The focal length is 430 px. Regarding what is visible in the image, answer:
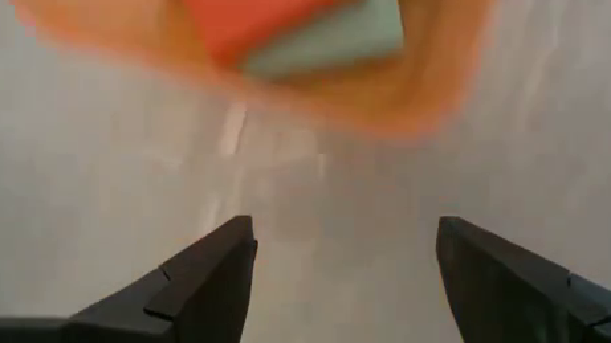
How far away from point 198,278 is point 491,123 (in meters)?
0.135

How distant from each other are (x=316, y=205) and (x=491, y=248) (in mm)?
97

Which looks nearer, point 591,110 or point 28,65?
point 591,110

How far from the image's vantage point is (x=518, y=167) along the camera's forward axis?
0.167m

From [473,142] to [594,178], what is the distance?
0.047 meters

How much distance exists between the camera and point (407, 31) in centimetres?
15.5

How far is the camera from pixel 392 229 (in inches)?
6.83

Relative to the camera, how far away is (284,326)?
181mm

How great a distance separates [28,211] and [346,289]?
145mm

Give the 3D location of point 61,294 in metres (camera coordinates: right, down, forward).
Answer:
(-0.110, 0.055, 0.190)

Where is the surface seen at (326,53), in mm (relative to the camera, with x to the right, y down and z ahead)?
(7, -41, 150)

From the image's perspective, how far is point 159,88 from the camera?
0.179 meters

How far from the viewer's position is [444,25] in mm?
143

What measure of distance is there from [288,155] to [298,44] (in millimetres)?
47

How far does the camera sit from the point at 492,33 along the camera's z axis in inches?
6.47

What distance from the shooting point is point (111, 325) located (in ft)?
0.184

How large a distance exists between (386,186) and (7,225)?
170 mm

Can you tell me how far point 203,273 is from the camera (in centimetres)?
7.4

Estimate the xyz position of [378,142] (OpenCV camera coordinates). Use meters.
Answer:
(0.029, -0.012, 0.171)
